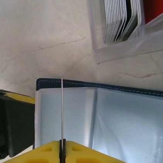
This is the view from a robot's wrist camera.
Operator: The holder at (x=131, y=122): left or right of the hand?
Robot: right
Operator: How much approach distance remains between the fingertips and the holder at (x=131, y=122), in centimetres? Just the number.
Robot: 4.8
